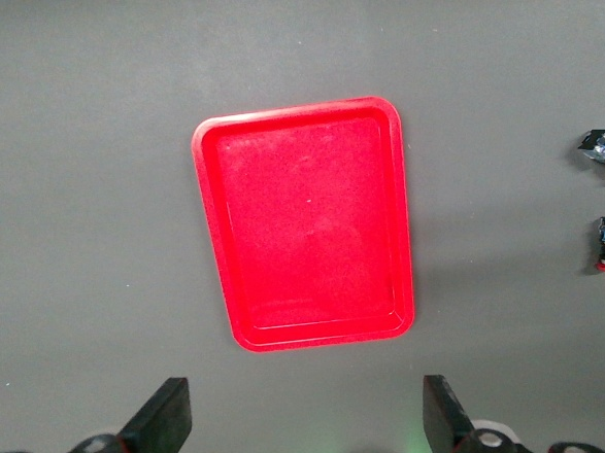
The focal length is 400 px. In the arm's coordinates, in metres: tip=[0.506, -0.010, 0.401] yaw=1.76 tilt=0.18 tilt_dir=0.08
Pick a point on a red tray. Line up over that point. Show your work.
Red tray: pixel (303, 182)
Spot straight below the gripper: (330, 219)
Offset right in the image ≈ -0.035 m
Offset up in the image ≈ 0.051 m
Image right, in the arm's axes = (cos(yaw), sin(yaw)) = (cos(1.76), sin(1.76)) = (-0.188, 0.982)
Image up, in the arm's axes = (-sin(yaw), cos(yaw)) = (-0.982, -0.188)
Move = offset right × image right + offset up × image up = -0.035 × (-0.188, 0.982) + 0.051 × (-0.982, -0.188) = (-0.044, -0.044) m
New position = tip + move = (0.506, -0.010) + (-0.044, -0.044) = (0.462, -0.054) m
Distance to move = √((-0.044)² + (-0.044)²) = 0.062 m
Already lined up (within 0.02 m)? 0.062 ≥ 0.02, so no
